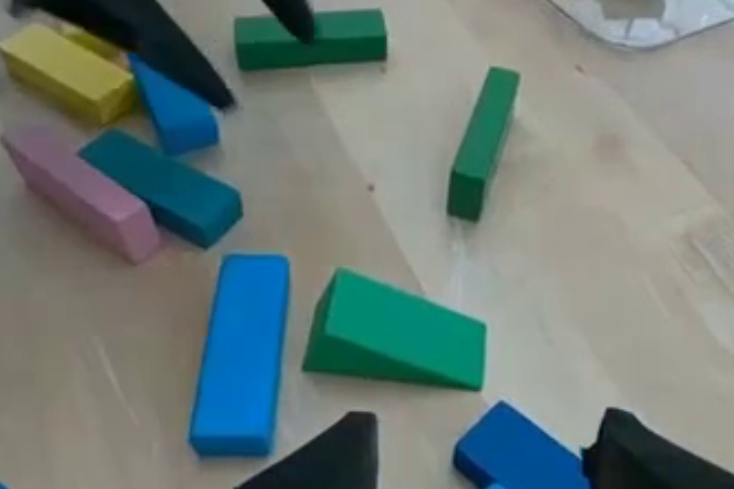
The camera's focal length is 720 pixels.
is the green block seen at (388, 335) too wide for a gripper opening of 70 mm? no
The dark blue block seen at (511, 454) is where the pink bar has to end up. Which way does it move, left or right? right
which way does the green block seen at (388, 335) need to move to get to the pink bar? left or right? left
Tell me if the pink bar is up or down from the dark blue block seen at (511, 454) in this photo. up
